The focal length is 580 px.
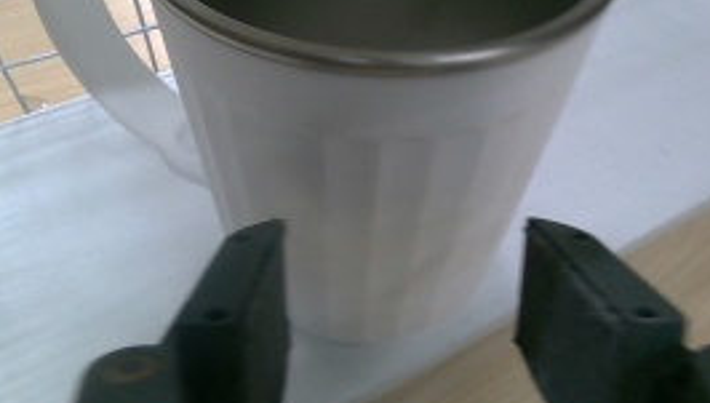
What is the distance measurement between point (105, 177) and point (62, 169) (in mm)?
16

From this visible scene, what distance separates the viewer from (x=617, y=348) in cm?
7.1

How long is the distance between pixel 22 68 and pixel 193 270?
0.14 metres

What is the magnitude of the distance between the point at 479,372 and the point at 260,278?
113mm

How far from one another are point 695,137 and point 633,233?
58 millimetres

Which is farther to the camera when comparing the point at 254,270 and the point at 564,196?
the point at 564,196

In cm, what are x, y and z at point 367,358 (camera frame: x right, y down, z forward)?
(0.3, 4.4, 16.0)

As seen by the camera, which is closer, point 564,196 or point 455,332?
point 455,332

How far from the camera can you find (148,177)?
198 mm

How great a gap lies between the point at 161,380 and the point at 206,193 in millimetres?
136

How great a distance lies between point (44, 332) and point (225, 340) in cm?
11.8

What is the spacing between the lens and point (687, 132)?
222 millimetres

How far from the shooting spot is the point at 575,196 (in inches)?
7.87

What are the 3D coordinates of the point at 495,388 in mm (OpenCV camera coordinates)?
(42, 56, 170)

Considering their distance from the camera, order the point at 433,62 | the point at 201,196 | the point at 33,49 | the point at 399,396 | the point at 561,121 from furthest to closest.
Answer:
the point at 33,49 > the point at 561,121 > the point at 201,196 > the point at 399,396 > the point at 433,62

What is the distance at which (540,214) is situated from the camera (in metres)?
0.20

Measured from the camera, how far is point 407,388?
169mm

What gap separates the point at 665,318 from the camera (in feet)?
0.23

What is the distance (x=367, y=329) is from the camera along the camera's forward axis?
0.494 feet

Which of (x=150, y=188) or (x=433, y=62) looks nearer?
(x=433, y=62)

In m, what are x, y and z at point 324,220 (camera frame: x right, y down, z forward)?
(-0.005, 0.003, 0.093)

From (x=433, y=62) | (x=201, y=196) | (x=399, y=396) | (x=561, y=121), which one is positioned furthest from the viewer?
(x=561, y=121)

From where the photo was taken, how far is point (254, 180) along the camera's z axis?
0.09 meters
